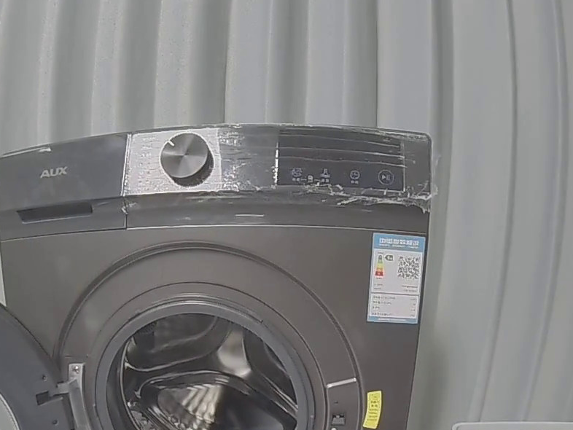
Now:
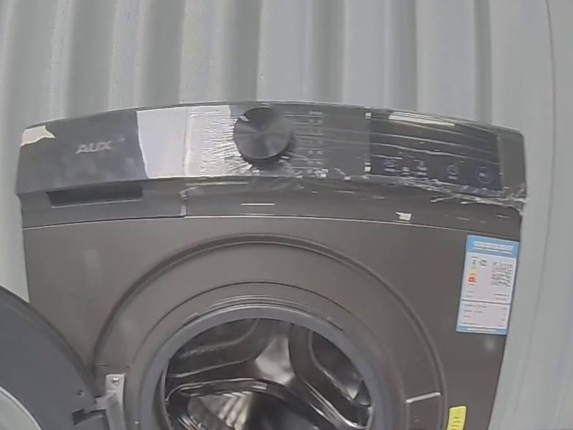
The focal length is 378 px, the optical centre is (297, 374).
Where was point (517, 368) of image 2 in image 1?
[479, 363]
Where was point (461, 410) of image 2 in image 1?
[377, 395]
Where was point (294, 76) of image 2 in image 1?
[258, 85]
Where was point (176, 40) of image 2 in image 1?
[150, 57]
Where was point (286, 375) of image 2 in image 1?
[244, 369]
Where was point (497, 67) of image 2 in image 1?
[458, 70]
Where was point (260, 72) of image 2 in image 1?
[228, 81]
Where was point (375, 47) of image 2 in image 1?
[334, 56]
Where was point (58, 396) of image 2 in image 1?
[25, 380]
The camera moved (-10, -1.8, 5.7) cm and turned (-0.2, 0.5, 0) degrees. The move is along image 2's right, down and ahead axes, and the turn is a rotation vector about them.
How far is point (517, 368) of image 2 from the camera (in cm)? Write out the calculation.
Match in image 1: (479, 363)
Lens distortion: too large to triangulate
Estimated depth ~ 101.6 cm
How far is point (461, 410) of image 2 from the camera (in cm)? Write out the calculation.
Match in image 1: (377, 395)
Lens distortion: too large to triangulate
Estimated depth ~ 45.5 cm
